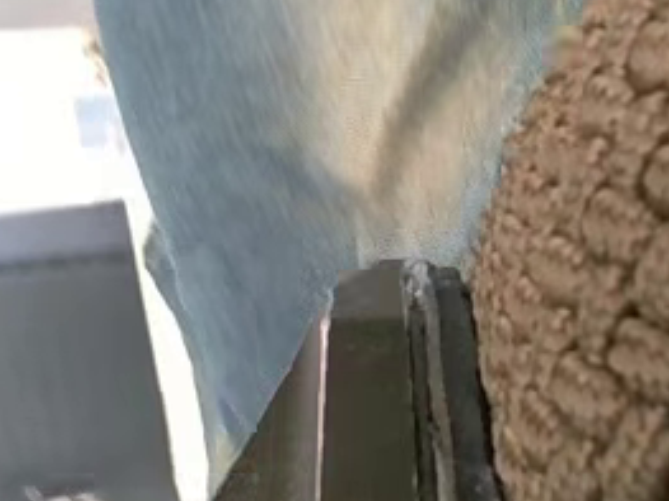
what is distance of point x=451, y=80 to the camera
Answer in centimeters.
Around 15.6 cm

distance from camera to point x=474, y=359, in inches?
Around 2.8 in

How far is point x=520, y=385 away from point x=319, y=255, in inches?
Around 6.4 in

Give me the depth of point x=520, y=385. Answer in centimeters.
Around 6.4 cm

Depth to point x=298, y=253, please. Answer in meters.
Around 0.231 m

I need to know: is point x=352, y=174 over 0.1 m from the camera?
Yes

